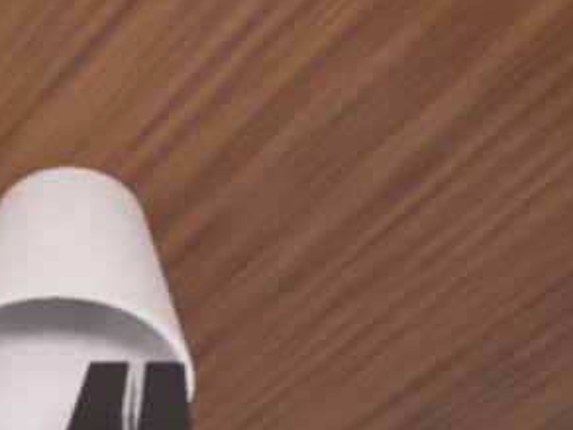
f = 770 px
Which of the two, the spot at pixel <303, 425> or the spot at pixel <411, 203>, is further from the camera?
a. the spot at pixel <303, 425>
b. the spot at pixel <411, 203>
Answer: a.
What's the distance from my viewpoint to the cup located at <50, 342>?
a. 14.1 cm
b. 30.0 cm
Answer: b.
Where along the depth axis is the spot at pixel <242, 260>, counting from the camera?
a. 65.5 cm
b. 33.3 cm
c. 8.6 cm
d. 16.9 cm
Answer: b.
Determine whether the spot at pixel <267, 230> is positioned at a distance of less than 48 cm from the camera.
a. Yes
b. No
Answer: a.
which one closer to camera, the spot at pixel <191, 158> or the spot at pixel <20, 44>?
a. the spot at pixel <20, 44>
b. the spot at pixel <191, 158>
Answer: a.
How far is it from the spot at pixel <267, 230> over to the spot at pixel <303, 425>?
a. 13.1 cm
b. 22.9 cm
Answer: a.
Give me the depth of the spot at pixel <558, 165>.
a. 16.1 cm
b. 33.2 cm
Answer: b.
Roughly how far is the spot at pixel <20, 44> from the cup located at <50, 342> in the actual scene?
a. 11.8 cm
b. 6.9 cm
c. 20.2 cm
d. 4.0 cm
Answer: a.
